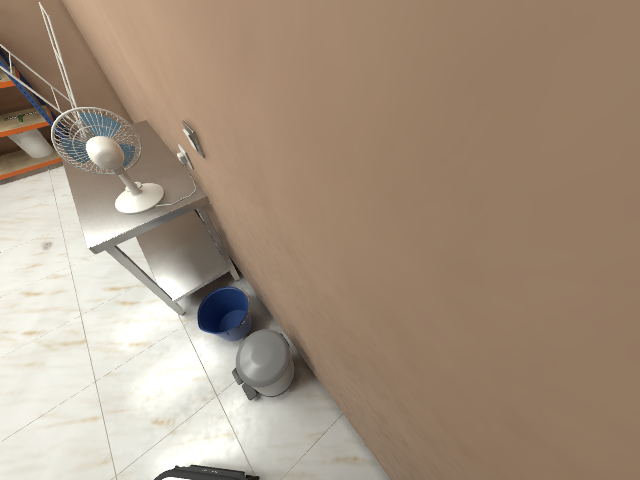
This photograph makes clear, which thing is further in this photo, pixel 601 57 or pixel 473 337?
pixel 473 337

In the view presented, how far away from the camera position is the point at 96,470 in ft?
3.775

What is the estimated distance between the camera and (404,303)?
29.8 cm

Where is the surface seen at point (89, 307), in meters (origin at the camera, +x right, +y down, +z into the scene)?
(-1.564, 0.458, 1.655)

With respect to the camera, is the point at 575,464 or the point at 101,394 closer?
the point at 575,464

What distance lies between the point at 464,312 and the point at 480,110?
171mm

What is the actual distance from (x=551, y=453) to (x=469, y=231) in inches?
9.37

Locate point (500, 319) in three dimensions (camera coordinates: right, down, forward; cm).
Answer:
(14.7, 6.5, 19.8)

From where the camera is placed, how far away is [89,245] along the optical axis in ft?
3.224

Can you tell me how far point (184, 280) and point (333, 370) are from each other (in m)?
1.159

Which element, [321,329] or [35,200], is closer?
[321,329]

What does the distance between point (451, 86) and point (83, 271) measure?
2529mm

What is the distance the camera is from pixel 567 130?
11.5cm

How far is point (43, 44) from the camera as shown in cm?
236.7

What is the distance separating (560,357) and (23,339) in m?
2.488

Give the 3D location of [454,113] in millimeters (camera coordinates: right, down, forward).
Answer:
(82, -77, 149)

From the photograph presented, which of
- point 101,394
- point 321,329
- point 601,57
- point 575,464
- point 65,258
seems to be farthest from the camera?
point 65,258

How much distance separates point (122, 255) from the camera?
3.603ft

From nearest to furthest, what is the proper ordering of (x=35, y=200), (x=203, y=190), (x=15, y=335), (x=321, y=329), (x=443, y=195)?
(x=443, y=195)
(x=321, y=329)
(x=203, y=190)
(x=15, y=335)
(x=35, y=200)

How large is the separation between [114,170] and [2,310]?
165.8cm

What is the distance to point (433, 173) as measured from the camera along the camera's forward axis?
0.590 feet

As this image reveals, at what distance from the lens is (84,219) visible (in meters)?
1.073

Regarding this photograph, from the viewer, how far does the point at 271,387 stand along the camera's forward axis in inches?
44.50
